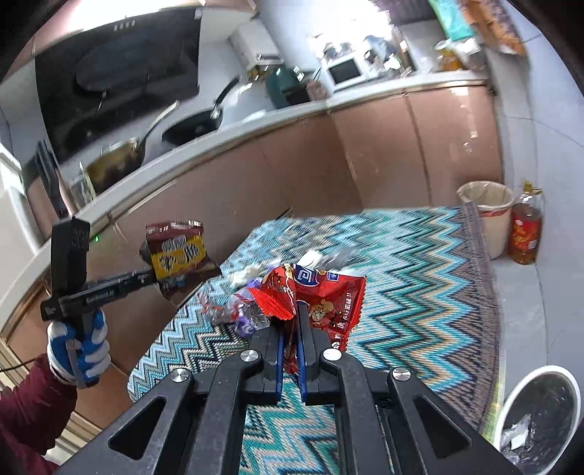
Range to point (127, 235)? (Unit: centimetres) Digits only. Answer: 47.4
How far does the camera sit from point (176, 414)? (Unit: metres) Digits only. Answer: 0.051
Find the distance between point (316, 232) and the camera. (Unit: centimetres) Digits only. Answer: 51.3
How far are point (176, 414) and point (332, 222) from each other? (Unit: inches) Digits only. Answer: 19.9
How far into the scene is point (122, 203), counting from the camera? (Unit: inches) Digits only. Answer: 17.8
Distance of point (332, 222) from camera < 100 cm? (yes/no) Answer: yes
